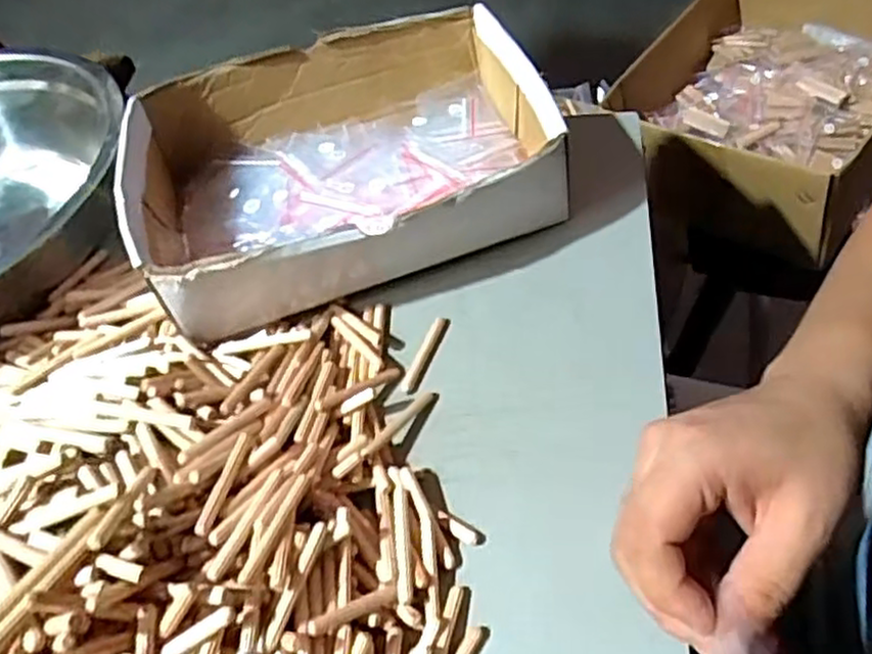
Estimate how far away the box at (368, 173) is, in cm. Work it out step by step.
Endpoints: (124, 250), (555, 98)
Real span ≈ 28.8 cm
Span in pixels = sqrt((555 - 124)^2 + (250 - 98)^2) = 457 px
Focal length ≈ 730 px
Depth = focal length * real span / span in pixels = 730 * 28.8 / 457 = 46.0 cm
